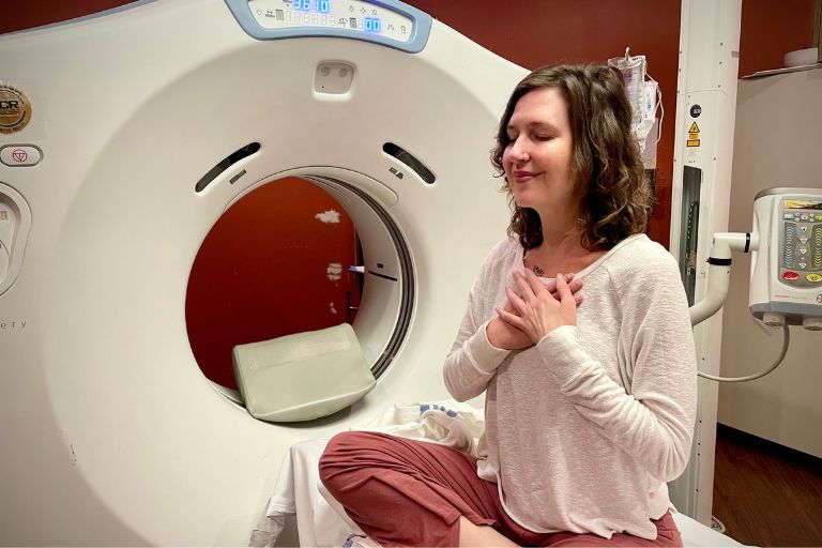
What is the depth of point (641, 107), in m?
1.743
